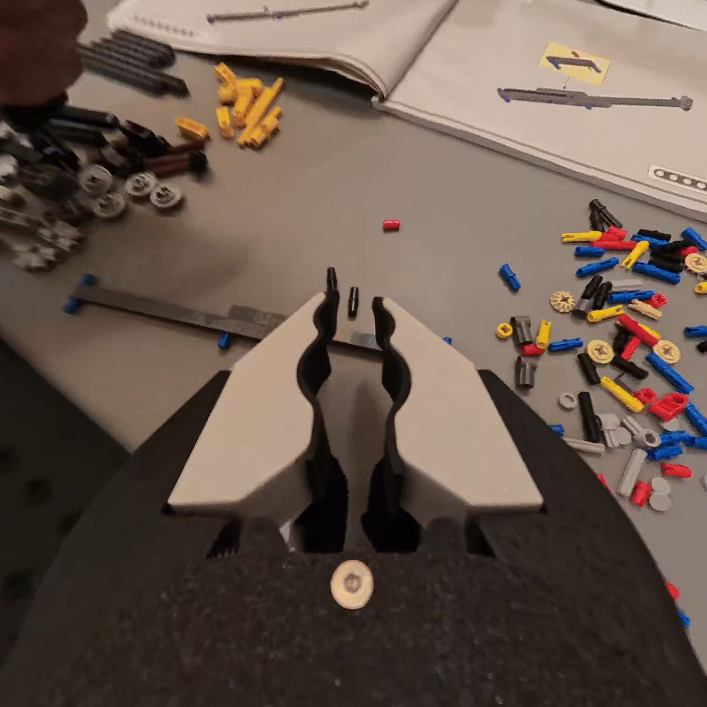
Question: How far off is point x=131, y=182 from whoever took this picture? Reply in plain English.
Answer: About 8.9 inches from the camera.

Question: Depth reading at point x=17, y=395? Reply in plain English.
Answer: 6.6 inches or so.

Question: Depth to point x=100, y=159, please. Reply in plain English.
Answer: 9.1 inches.

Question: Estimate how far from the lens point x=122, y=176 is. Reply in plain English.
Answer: About 9.1 inches.

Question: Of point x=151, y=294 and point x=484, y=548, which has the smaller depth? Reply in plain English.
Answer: Pretty sure it's point x=484, y=548.

